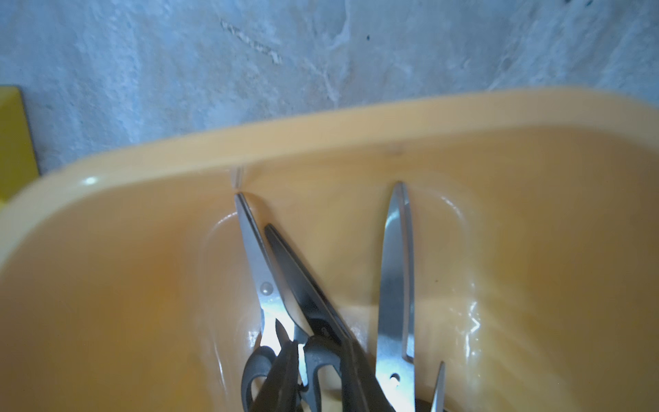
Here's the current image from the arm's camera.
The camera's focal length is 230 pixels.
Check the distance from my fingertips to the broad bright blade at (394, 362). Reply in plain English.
Approximately 3.9 cm.
